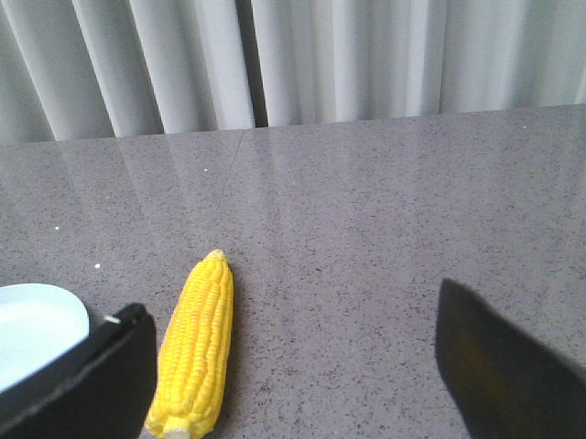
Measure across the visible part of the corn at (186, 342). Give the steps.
Real size ≈ 4.7 cm
Edge pixels: (164, 338), (228, 351)
Apparent size = sqrt((228 - 164)^2 + (351 - 338)^2) = 65 px
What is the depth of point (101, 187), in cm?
62.7
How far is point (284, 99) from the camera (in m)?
0.744
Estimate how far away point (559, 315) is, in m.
0.367
